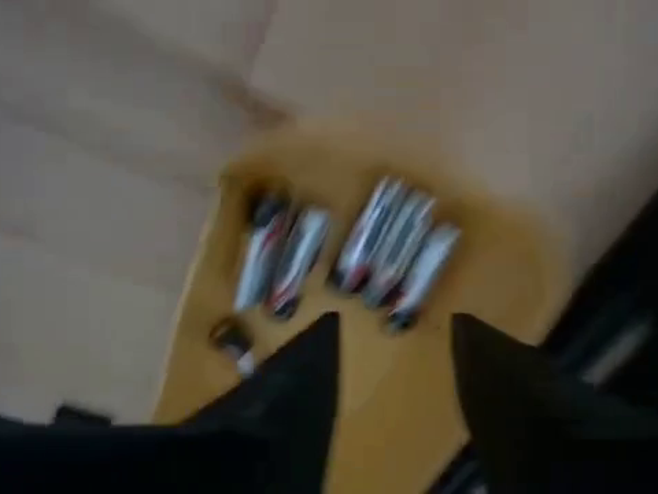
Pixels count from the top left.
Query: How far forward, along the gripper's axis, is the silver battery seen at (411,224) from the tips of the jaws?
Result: Approximately 7.1 centimetres.
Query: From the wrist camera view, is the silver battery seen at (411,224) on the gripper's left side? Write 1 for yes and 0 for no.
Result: 0
